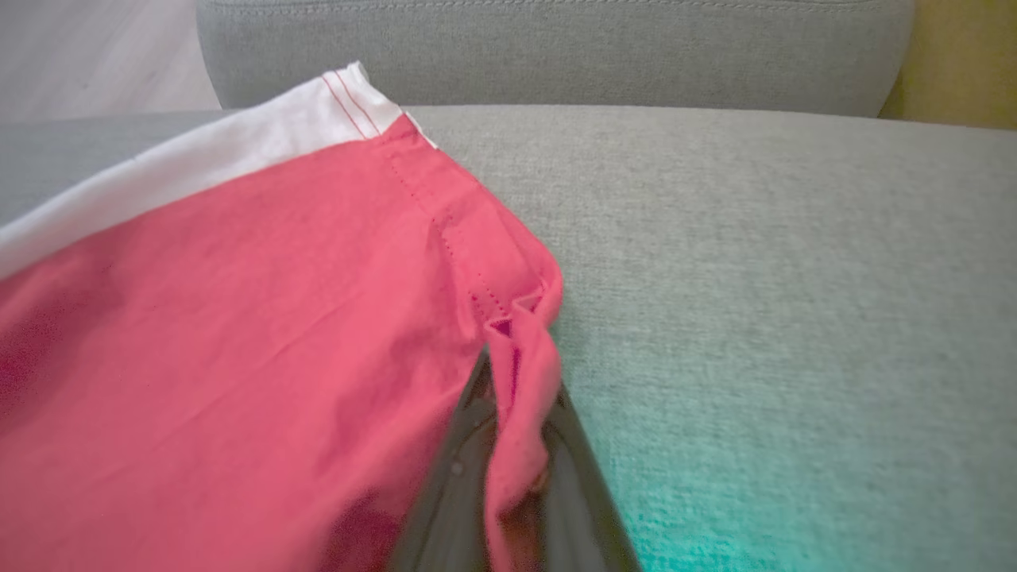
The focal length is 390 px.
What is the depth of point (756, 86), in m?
0.269
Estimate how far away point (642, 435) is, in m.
0.091
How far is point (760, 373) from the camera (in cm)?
9.6
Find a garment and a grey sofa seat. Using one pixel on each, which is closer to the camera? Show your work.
Garment: at (263, 288), depth ≈ 11.8 cm
Grey sofa seat: at (740, 54), depth ≈ 25.7 cm
Compare the depths: 11.8 < 25.7
Closer to the camera: garment
